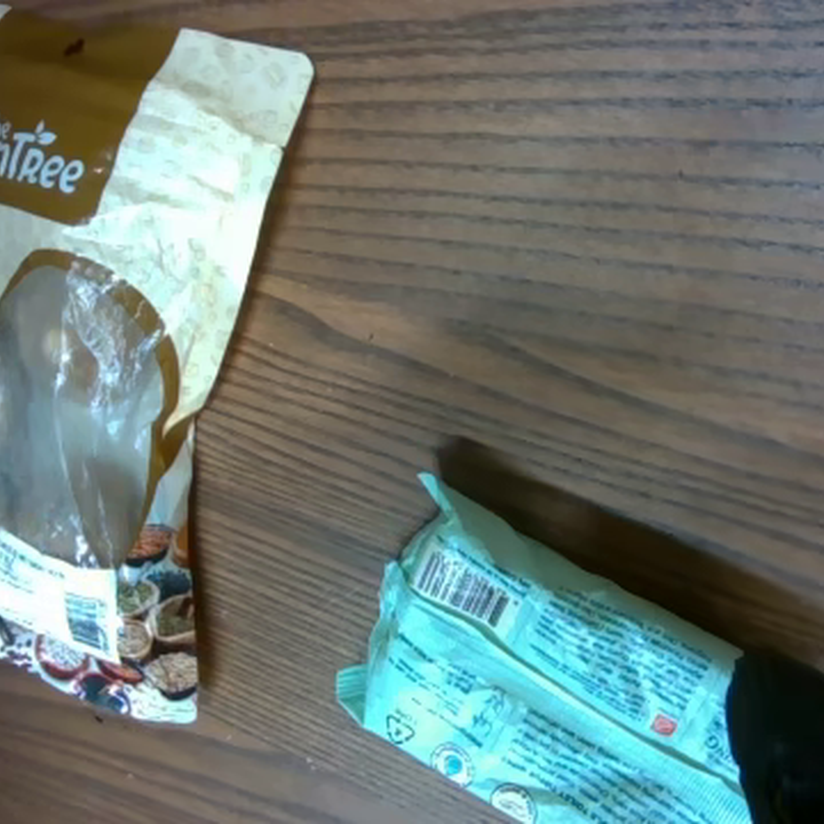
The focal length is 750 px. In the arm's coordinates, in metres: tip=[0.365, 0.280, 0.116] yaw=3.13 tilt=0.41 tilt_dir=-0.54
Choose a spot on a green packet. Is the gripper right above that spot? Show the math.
Green packet: at (541, 685)
Going straight down, the gripper lands at: (530, 444)
Offset right in the picture: about 0.010 m
Offset up in the picture: about -0.061 m
Picture right, in the arm's axes = (cos(yaw), sin(yaw)) = (cos(3.13), sin(3.13)) = (-1.000, 0.012)
Picture up, in the arm's axes = (-sin(yaw), cos(yaw)) = (-0.012, -1.000)
Move = offset right * picture right + offset up * picture up = 0.010 * (-1.000, 0.012) + (-0.061) * (-0.012, -1.000) = (-0.009, 0.061) m
New position = tip + move = (0.365, 0.280) + (-0.009, 0.061) = (0.356, 0.341) m
Distance to move = sqrt((-0.009)^2 + 0.061^2) = 0.062 m
Lined up (within 0.02 m)? 0.062 >= 0.02, so no
